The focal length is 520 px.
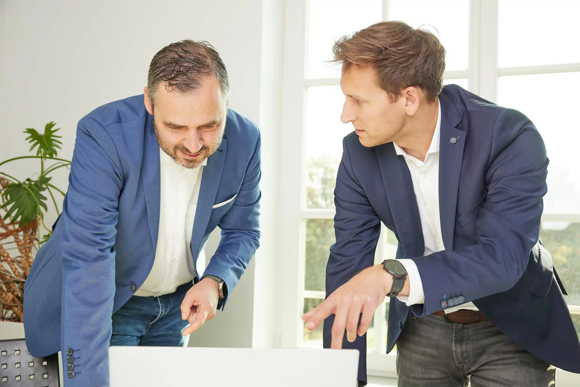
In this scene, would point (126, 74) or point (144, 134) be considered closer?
point (144, 134)

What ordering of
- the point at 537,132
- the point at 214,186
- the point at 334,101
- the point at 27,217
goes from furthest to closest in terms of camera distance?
1. the point at 334,101
2. the point at 27,217
3. the point at 214,186
4. the point at 537,132

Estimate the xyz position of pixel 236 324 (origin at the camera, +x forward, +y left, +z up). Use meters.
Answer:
(2.29, 0.24, -0.58)

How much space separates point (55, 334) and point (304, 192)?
1.34 metres

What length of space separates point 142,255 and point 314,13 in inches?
63.5

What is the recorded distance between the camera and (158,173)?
1631 mm

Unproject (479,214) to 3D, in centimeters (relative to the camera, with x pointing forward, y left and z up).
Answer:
(144, -53, -6)

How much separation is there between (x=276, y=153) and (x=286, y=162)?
8 cm

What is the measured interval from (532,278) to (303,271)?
1.28 meters

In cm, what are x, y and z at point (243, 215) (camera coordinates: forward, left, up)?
(187, 17, -8)

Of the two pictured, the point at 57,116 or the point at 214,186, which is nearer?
the point at 214,186

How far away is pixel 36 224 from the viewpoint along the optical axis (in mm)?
2332

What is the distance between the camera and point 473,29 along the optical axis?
239 cm

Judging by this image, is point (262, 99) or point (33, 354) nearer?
point (33, 354)

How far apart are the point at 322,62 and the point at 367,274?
1.70 m

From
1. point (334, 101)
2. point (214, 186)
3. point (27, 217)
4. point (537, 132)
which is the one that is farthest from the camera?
point (334, 101)

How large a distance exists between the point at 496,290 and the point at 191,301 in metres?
0.85

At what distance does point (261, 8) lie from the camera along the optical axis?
2.33m

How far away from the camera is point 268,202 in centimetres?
244

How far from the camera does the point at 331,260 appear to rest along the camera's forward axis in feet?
5.40

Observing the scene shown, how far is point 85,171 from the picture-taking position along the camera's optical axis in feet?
4.97

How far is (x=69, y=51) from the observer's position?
257 cm

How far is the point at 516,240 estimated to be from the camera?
50.6 inches
